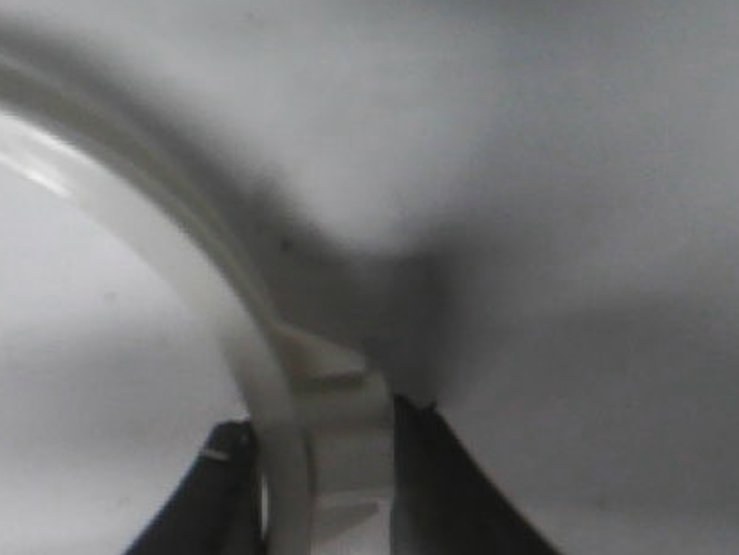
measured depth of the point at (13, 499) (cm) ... 14.3
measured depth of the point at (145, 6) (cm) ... 11.6
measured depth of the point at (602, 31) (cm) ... 11.7
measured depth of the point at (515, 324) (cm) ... 13.2
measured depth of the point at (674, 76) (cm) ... 11.9
